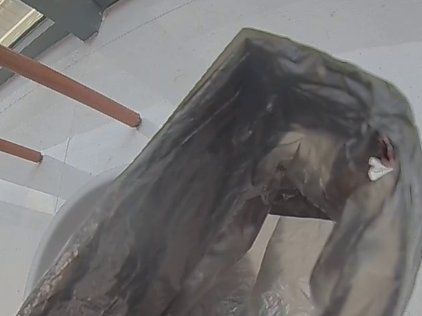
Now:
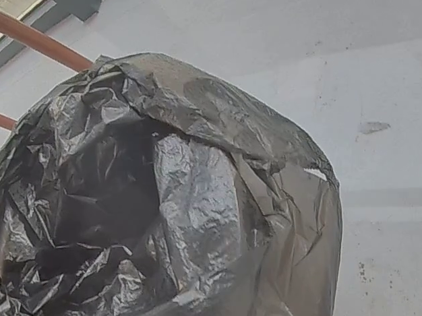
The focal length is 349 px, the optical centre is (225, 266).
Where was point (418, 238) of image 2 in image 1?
out of view
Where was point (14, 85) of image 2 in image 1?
[12, 105]
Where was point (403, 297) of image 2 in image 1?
out of view
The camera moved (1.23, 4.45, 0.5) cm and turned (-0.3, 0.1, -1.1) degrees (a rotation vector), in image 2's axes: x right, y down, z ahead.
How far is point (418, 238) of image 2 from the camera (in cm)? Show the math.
Match in image 1: out of view, so can't triangulate
Depth by eye ≈ 32.6 cm
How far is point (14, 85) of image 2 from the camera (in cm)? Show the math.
Match in image 1: (12, 105)
Lens distortion: too large to triangulate
Depth by eye ≈ 92.2 cm
